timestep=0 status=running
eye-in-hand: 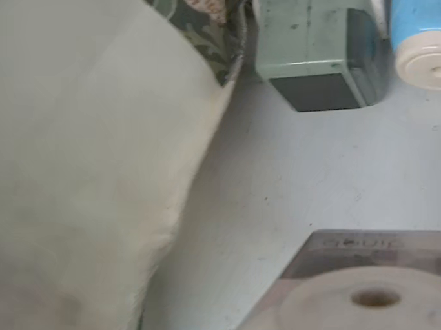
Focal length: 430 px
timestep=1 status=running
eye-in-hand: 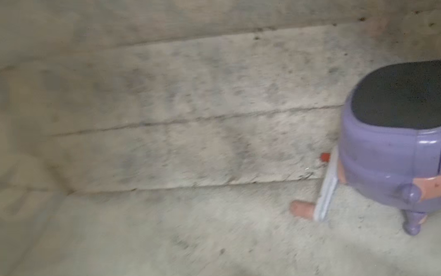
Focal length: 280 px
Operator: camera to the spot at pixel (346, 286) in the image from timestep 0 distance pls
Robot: 0.081 metres.
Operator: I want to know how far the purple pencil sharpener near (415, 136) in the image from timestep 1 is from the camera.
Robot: 0.147 metres.
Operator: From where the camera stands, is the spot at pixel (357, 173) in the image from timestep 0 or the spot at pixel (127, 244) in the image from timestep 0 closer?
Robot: The spot at pixel (127, 244) in the image from timestep 0.
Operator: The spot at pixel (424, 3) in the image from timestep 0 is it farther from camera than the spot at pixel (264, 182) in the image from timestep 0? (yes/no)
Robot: No.
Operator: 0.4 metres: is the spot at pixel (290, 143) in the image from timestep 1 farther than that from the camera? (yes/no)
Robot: No.
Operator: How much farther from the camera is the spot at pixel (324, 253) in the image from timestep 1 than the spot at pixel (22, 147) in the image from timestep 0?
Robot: 0.028 metres.
